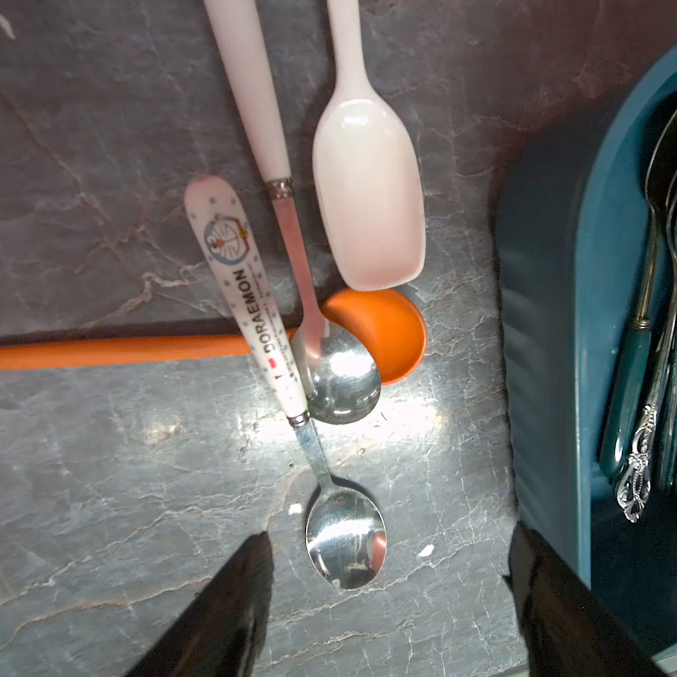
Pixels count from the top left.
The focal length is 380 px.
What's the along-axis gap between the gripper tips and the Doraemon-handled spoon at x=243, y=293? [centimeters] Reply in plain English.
Estimated 5.1 cm.
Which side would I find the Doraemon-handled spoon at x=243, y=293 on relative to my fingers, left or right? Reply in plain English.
Left, as far as I can tell.
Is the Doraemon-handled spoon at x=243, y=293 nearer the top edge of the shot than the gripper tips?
Yes.
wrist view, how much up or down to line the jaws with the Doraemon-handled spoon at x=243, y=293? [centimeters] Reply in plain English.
Looks like 4.5 cm up.
